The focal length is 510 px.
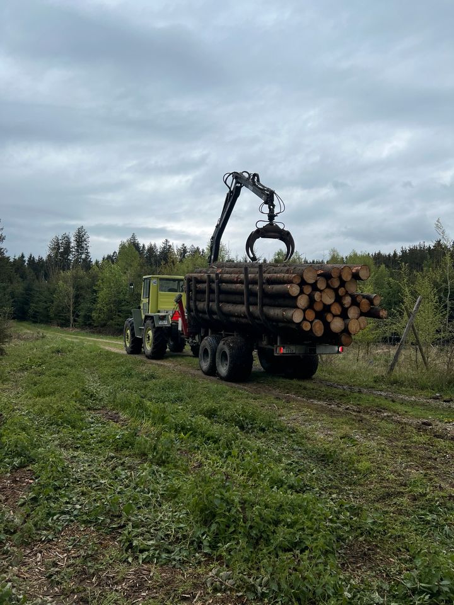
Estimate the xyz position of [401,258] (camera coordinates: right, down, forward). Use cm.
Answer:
(2017, -514, 5934)

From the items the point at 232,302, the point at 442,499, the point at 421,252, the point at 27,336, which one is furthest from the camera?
the point at 421,252

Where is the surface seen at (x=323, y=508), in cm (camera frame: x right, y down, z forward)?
(87, 186, 464)

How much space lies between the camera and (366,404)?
381 inches

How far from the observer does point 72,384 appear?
1089cm

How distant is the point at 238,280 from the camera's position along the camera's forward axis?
12.0 metres

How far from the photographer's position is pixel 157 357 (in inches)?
695

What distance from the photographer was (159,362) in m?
16.9

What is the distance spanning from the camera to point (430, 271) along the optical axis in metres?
15.7

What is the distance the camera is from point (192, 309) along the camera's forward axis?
1452 centimetres

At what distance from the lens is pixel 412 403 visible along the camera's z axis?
33.1 ft

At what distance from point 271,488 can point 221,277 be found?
8139 millimetres

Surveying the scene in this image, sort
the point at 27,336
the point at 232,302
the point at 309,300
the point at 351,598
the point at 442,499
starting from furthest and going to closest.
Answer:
the point at 27,336
the point at 232,302
the point at 309,300
the point at 442,499
the point at 351,598

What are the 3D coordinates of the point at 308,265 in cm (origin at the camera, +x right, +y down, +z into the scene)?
(164, -76, 1039)

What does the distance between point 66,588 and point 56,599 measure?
12 cm

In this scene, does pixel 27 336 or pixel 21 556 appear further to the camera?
pixel 27 336

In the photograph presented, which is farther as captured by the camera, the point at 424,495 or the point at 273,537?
the point at 424,495

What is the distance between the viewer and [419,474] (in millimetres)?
5797

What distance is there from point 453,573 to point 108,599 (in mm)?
2428

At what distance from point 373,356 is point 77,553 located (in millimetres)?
15451

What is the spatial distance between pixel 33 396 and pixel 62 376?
85.7 inches

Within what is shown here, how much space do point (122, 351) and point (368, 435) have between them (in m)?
15.2
